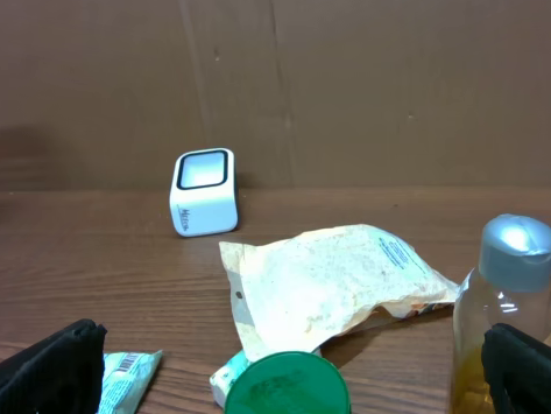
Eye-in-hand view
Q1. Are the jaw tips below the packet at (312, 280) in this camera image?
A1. Yes

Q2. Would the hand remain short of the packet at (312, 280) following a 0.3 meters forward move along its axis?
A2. No

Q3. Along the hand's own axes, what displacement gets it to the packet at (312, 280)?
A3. 0.008 meters to the right, 0.133 meters down, 0.209 meters forward

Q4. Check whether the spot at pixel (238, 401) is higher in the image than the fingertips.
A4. No

